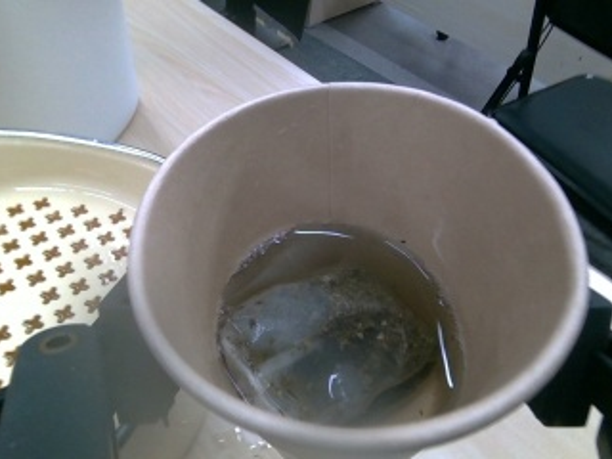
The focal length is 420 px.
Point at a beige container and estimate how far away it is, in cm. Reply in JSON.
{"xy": [375, 157], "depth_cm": 10.2}
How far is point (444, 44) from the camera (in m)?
1.88
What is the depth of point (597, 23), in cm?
67.0
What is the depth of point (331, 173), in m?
0.11
